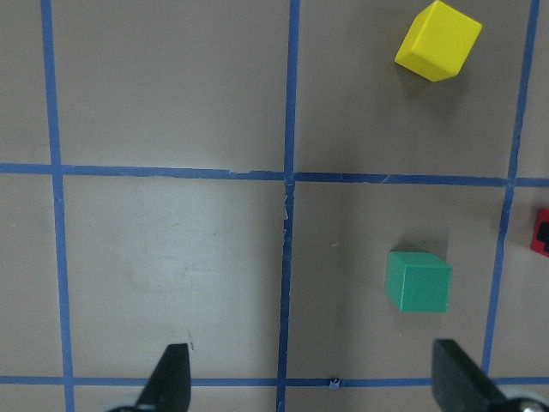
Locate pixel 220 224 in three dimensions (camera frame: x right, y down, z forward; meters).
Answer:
(-0.062, 0.021, 0.429)

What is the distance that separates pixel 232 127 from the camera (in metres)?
0.412

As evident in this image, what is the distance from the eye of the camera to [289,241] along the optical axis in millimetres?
436

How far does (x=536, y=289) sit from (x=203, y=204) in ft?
1.290

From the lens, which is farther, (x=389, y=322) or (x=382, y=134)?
(x=389, y=322)

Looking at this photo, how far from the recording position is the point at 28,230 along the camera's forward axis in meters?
0.421

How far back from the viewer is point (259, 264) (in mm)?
439

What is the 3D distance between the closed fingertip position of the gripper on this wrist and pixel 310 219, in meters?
0.276

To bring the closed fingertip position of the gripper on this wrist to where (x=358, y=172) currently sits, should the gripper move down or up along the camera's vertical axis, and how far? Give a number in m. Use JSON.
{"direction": "up", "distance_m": 0.094}

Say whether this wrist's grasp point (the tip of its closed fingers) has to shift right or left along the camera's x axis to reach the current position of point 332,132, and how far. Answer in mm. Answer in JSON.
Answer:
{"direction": "right", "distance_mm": 45}

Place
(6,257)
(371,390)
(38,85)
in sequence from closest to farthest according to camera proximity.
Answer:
(38,85), (6,257), (371,390)

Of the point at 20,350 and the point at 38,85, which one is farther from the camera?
the point at 20,350

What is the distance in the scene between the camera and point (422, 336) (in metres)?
0.462

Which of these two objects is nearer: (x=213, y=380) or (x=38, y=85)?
(x=38, y=85)

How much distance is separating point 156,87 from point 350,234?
10.06 inches

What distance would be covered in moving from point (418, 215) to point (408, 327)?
0.132 meters

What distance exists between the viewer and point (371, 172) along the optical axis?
1.399 feet

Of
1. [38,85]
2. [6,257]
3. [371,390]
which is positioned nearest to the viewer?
[38,85]

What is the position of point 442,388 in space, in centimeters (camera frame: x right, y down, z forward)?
(5.7, 6.3, 13.7)

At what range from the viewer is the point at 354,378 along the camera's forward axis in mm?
468

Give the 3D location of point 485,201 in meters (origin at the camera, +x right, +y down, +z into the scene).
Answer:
(0.228, -0.004, 0.437)

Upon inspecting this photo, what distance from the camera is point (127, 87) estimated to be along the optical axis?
1.315 ft

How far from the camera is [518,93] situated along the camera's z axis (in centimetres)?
41.8

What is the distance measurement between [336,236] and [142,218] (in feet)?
0.691

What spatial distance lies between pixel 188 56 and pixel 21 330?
1.154ft

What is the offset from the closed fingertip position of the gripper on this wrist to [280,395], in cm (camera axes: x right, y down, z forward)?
(-0.9, 16.5, 30.7)

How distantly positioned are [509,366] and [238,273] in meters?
0.343
